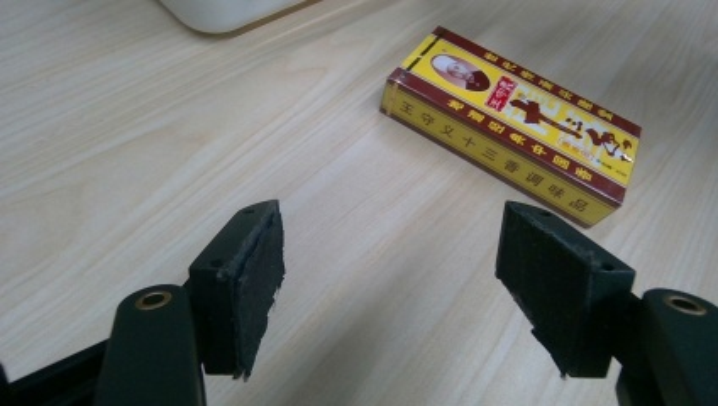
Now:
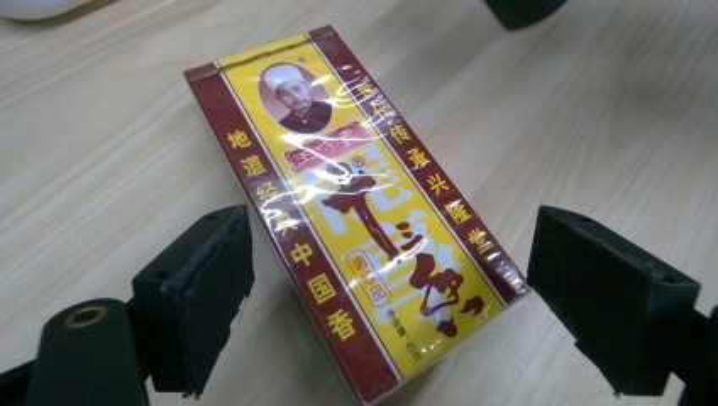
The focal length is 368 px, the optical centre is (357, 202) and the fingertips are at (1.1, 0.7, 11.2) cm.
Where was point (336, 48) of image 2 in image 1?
[456, 38]
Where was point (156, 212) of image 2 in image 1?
[319, 169]
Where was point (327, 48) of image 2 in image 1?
[452, 39]
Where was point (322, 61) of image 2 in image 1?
[455, 48]
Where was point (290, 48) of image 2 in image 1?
[432, 45]
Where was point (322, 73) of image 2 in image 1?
[461, 54]
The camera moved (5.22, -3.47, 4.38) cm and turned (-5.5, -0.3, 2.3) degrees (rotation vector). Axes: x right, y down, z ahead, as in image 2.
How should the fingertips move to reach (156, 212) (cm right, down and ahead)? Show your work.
Match in image 1: (319, 169)
Lens distortion: small
Corrected for the turn = (319, 169) rotated by (5.5, 0.3, -2.3) degrees = (318, 135)
Shift in x = 318 - 156 = 162 px
Pixels from centre = 318 - 357 = -39 px
Depth = (focal length · move right - pixels from centre · move ahead) / shift = (368 · 5.22 - (-39) · 4.38) / 162 = (1920.96 - (-170.82)) / 162 = 2091.78 / 162 = 12.9 cm
Right of the camera = (x - centre x) · depth / focal length = (156 - 357) · 12.9 / 368 = -7.0 cm
Down from the camera = (y - centre y) · depth / focal length = (212 - 202) · 12.9 / 368 = 0.4 cm
Offset = (right, down, depth) - fingertips = (-7.0, 0.4, 12.9) - (1.1, 0.7, 11.2) = (-8.1, -0.3, 1.7) cm
Is that point where the fingertips would close? no
